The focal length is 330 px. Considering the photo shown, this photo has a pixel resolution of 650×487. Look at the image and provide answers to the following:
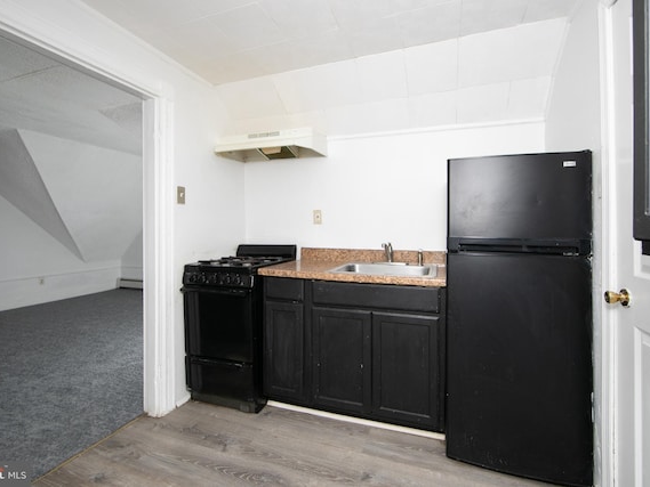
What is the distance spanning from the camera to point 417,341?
1.85 meters

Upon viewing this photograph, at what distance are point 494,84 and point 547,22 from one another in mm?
389

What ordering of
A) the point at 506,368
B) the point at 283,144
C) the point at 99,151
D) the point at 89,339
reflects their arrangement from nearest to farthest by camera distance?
the point at 506,368
the point at 283,144
the point at 89,339
the point at 99,151

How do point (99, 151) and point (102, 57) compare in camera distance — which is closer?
point (102, 57)

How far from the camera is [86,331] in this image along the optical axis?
3.65 metres

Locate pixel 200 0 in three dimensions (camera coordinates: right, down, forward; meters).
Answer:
(-0.61, -1.20, 1.63)

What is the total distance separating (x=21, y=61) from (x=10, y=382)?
225 cm

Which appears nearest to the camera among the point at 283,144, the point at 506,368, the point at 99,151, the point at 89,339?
the point at 506,368

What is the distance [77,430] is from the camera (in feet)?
6.21

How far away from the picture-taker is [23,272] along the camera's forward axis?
4.66 meters

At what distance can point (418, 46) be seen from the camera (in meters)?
2.05

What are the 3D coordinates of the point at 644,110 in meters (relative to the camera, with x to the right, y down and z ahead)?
(0.47, -0.20, 0.51)

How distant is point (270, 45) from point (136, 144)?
275 centimetres

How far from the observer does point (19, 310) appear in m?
4.47

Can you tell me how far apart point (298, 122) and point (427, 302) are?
174cm

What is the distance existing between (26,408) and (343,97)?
296cm

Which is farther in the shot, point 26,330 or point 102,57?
point 26,330

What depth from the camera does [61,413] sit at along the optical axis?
2.05 metres

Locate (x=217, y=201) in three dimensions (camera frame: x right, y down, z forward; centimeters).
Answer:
(-85, -33, 261)

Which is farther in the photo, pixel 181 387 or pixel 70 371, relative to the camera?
pixel 70 371

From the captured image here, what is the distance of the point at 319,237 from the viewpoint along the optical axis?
9.07 feet

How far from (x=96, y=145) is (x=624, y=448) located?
514 cm

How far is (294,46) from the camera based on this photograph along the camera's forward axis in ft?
6.70
